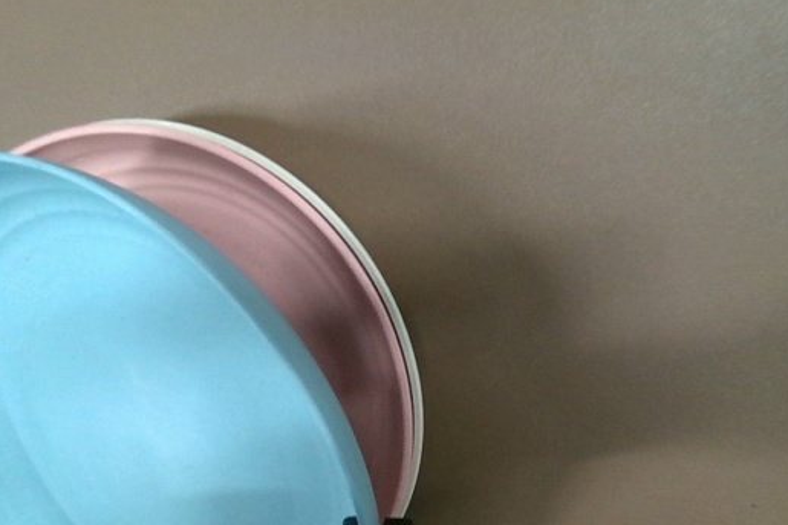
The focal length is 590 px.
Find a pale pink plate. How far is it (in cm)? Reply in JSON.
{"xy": [317, 316], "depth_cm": 19.9}
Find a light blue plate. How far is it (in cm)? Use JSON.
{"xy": [109, 420], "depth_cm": 19.4}
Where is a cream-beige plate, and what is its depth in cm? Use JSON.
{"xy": [413, 406], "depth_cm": 20.1}
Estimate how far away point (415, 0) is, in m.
0.19
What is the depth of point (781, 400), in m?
0.20
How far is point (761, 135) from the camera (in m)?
0.18
